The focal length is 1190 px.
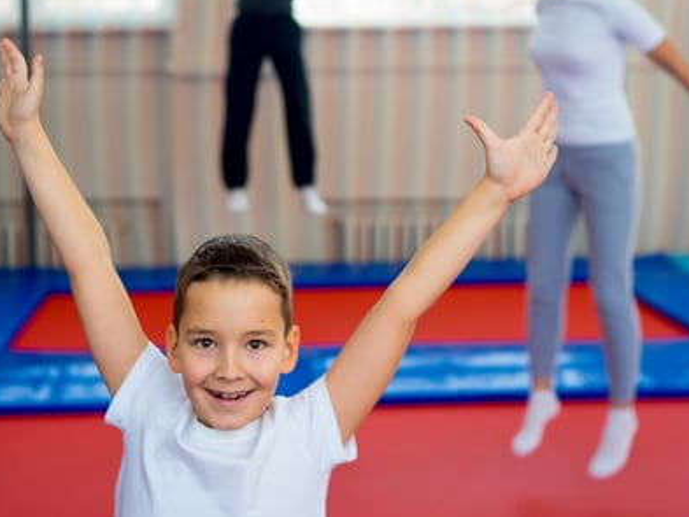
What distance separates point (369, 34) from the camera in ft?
17.5

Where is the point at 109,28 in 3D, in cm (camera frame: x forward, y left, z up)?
(527, 105, 102)

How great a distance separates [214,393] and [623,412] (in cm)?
177

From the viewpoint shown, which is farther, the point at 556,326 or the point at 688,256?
the point at 688,256

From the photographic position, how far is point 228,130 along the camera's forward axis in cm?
459

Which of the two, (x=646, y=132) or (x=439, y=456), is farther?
(x=646, y=132)

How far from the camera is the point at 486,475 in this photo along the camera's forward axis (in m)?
2.70

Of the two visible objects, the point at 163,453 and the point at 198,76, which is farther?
the point at 198,76

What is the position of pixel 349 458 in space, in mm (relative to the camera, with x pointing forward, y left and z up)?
(1121, -5, -187)

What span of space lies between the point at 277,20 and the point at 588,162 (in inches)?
88.7

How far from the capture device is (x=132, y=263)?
18.1ft

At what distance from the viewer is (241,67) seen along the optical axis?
4.54 m

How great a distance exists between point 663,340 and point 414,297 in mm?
2903

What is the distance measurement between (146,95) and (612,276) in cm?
322

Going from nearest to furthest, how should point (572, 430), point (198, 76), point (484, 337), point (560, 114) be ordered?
point (560, 114), point (572, 430), point (484, 337), point (198, 76)

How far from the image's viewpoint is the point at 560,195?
2580mm

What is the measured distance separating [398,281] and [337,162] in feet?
14.2

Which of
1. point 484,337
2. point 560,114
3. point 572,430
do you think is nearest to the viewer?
point 560,114

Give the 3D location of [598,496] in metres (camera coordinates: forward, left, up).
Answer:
(2.55, -0.54, -0.51)

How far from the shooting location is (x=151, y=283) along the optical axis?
499 centimetres

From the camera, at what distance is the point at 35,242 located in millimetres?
5384

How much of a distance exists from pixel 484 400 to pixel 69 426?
1.11 metres

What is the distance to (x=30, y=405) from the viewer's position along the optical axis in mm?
3212
